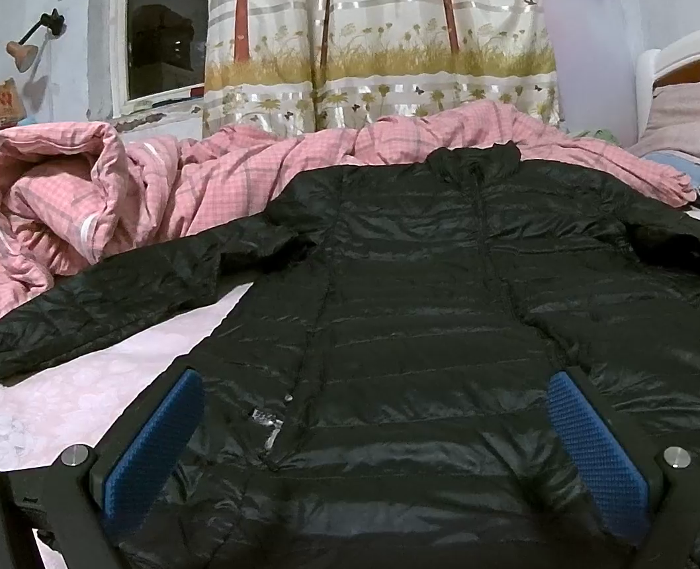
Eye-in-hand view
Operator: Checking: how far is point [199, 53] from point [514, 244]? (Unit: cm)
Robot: About 153.6 centimeters.
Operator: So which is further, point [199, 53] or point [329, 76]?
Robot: Point [199, 53] is the farther one.
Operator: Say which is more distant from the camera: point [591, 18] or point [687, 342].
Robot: Point [591, 18].
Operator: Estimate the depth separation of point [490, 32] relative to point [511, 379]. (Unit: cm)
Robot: Close to 85.4 centimeters.
